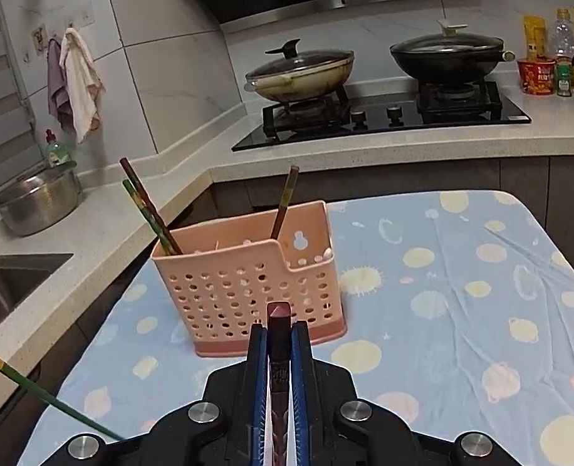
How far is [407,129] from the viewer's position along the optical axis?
85.2 cm

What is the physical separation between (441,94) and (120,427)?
3.425ft

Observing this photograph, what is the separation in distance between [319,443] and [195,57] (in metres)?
1.27

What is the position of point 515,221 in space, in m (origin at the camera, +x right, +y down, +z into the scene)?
(0.368, -0.020, 0.550)

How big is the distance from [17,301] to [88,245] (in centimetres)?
32.0

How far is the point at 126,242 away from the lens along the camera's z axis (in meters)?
0.67

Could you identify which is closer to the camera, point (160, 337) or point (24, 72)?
point (160, 337)

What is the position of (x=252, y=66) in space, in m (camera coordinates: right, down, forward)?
(-0.129, -0.628, 1.364)

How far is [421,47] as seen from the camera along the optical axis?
0.88 m

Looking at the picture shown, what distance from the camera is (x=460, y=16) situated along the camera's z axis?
1.06m

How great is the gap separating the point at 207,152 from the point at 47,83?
518 mm

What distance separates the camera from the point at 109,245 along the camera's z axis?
2.189 feet

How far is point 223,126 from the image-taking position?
127.2cm

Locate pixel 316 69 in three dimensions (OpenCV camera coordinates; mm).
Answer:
(79, -428, 956)

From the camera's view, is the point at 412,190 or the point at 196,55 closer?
the point at 412,190

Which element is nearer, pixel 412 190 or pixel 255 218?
pixel 255 218

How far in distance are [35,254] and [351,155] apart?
0.73 m

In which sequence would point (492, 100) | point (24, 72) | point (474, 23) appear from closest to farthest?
point (492, 100) < point (24, 72) < point (474, 23)

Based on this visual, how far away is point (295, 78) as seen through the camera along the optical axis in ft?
3.15

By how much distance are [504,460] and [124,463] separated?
74 millimetres

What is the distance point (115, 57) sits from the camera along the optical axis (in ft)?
2.80

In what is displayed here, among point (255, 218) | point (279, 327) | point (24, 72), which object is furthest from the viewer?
point (24, 72)

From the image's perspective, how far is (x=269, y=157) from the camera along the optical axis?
888mm
